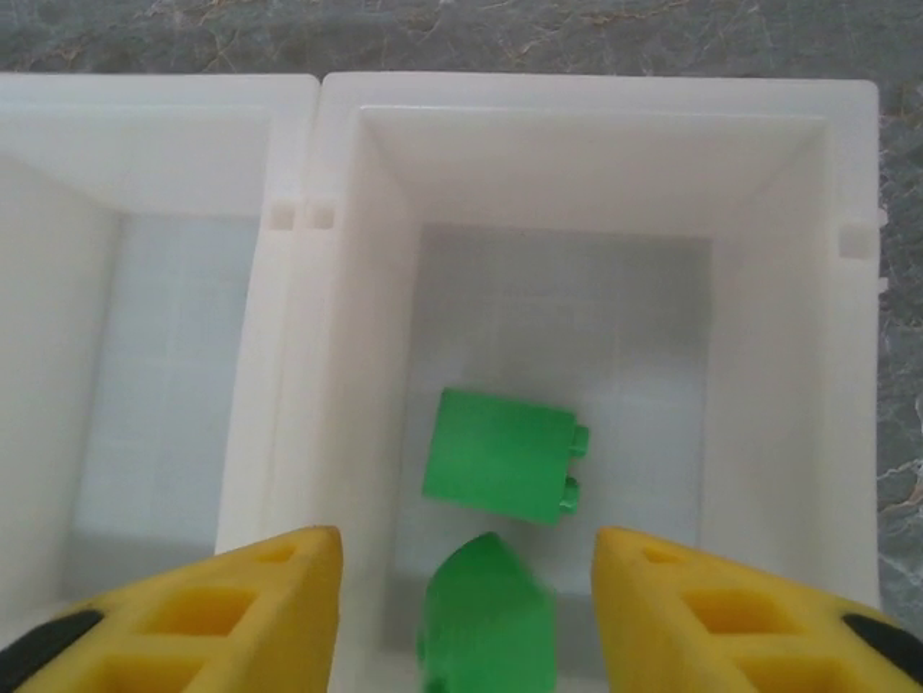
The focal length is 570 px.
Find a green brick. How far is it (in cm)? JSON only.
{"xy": [501, 454], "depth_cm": 15.9}
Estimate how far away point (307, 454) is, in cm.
11.7
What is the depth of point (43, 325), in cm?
18.4
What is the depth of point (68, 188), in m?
0.185
